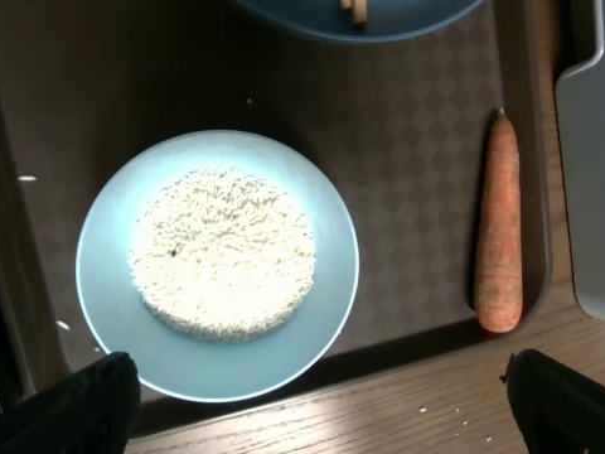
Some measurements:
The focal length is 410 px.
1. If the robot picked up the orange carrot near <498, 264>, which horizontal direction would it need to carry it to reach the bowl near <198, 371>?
Left.
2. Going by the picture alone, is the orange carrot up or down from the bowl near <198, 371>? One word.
Up.
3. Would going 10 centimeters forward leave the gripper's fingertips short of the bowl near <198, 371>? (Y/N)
N.
